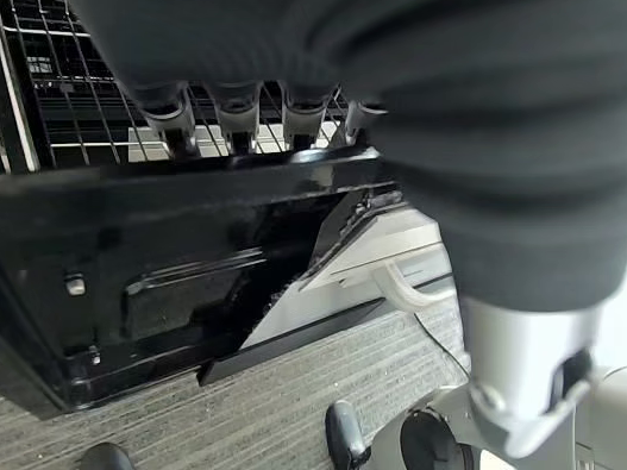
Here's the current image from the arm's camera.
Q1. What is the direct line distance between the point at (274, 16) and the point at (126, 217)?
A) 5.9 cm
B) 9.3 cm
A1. A

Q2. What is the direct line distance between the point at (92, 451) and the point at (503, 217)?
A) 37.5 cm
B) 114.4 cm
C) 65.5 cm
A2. C

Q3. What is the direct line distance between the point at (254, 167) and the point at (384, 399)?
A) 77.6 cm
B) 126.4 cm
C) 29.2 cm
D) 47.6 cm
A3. A

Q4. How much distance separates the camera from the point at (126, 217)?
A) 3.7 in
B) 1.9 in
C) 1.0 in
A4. A

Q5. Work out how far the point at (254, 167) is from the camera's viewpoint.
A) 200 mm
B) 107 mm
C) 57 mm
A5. B

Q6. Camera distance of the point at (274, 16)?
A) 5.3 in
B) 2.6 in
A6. B

